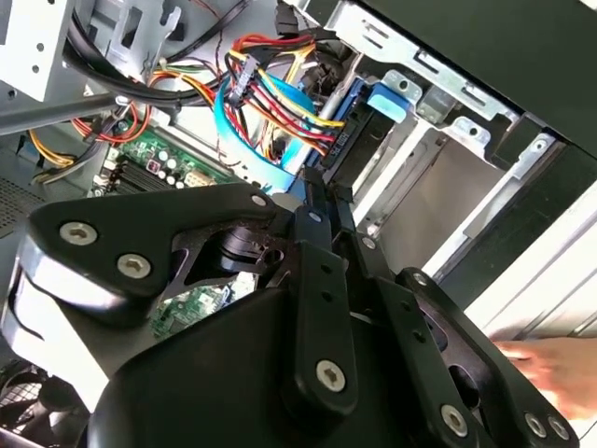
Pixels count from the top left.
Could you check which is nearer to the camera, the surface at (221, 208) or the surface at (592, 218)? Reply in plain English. The surface at (221, 208) and the surface at (592, 218) differ in depth, and the closer of them is the surface at (221, 208).
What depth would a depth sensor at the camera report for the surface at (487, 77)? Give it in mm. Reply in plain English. From the lens, the surface at (487, 77) is about 135 millimeters away.
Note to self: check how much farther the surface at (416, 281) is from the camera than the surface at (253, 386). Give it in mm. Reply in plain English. The depth of the surface at (416, 281) exceeds that of the surface at (253, 386) by 56 millimeters.
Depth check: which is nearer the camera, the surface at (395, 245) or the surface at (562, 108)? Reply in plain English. The nearer to the camera, of the surface at (395, 245) and the surface at (562, 108), is the surface at (562, 108).
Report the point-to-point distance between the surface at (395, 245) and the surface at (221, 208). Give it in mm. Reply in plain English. The distance of the surface at (395, 245) from the surface at (221, 208) is about 219 millimeters.
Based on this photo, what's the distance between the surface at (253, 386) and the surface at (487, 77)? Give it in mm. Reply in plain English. Straight-line distance, the surface at (253, 386) to the surface at (487, 77): 133 millimeters.
